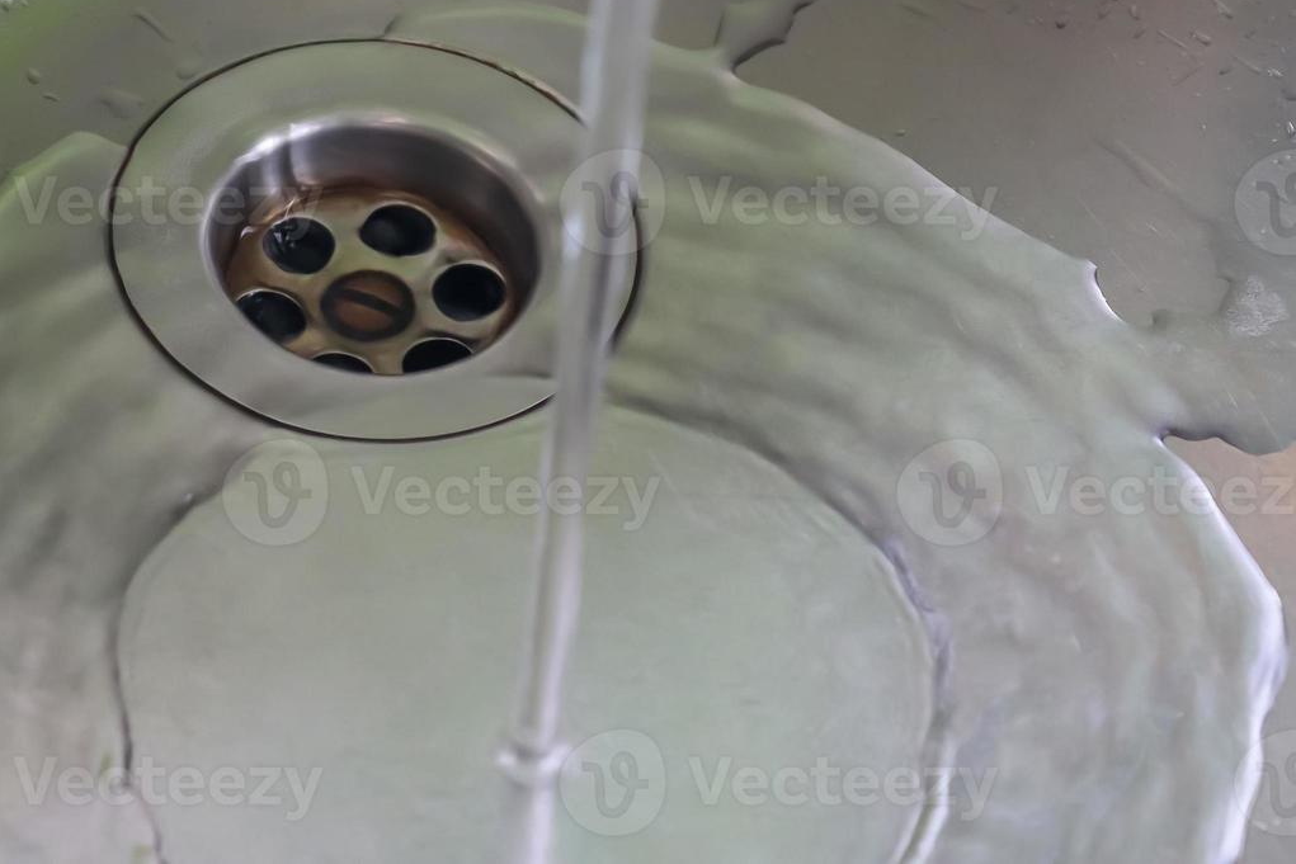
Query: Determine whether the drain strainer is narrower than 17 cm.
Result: Yes
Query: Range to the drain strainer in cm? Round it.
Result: 37
